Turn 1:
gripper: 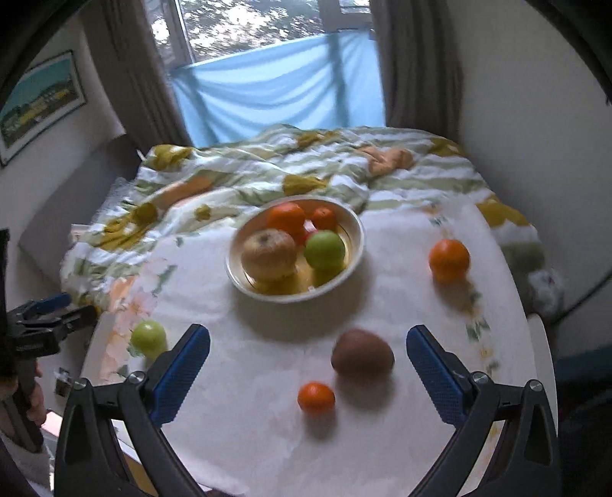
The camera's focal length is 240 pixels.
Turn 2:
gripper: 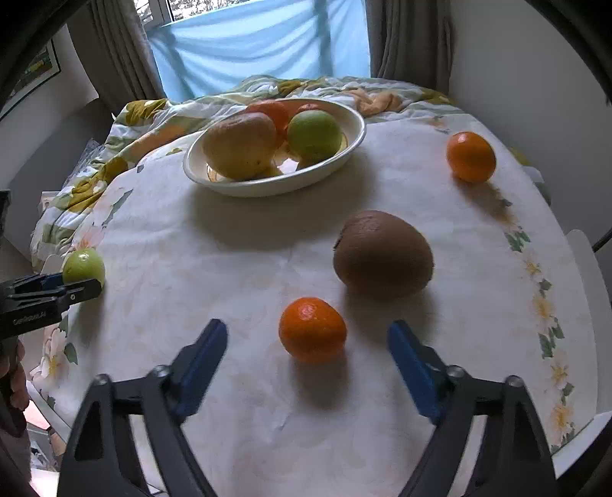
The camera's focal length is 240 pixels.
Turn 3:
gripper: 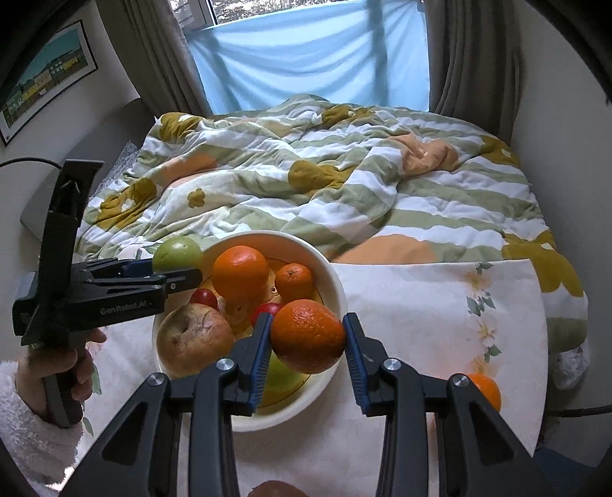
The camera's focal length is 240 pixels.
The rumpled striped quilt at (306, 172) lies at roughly 0.584 m from the camera.
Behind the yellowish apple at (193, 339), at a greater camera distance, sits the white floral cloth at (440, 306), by 0.046 m.
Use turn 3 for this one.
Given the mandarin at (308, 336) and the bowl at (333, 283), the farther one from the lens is the bowl.
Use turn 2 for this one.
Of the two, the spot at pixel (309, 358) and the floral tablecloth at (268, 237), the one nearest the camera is the spot at pixel (309, 358).
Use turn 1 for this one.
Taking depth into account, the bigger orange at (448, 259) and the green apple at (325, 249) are 0.154 m apart.
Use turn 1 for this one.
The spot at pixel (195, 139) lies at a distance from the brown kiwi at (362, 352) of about 1.707 m.
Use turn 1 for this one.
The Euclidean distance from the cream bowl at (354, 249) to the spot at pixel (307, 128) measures 1.343 m.
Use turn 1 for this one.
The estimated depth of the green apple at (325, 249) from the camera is 0.281 m.
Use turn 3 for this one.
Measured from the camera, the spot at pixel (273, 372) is 0.152 m away.
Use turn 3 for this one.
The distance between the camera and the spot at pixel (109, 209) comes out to 0.713 m.
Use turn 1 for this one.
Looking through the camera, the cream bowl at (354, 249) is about 0.319 m away.
